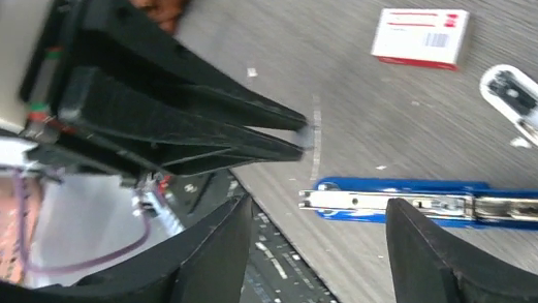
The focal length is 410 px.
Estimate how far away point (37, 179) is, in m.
0.783
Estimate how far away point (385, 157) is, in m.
0.329
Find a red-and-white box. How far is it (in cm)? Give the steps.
Location: (417, 37)
Opposite edges: (418, 65), (424, 9)
Size in the image = sqrt((424 - 418)**2 + (65 - 9)**2) = 56 px
Real size ~ 4.1 cm
Distance = focal length * real size / size in the image = 410 * 4.1 / 56 = 30.0 cm
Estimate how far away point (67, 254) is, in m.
0.700
